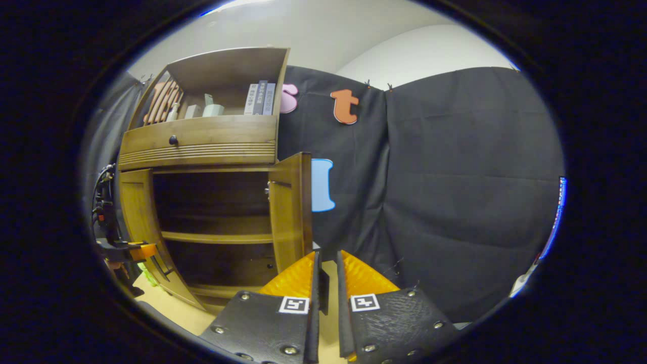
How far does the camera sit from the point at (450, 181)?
I'd estimate 62.5 centimetres.
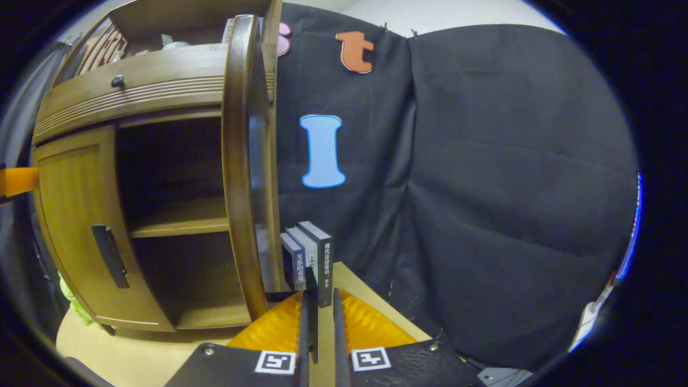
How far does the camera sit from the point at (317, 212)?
I'd estimate 86.4 centimetres.
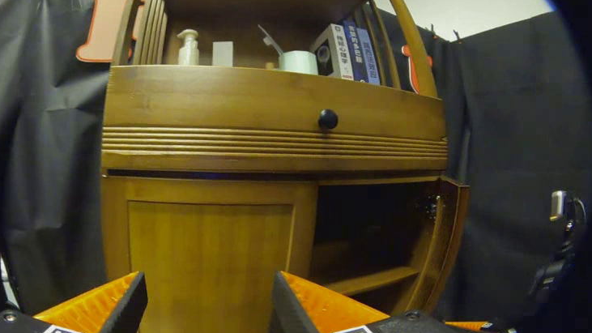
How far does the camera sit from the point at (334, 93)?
I'd estimate 33.2 centimetres.
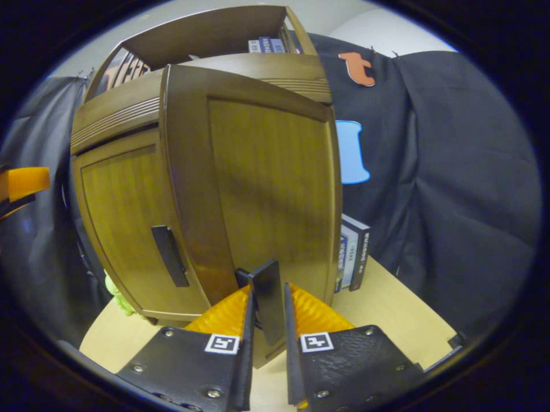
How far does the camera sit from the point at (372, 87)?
I'd estimate 65.6 centimetres.
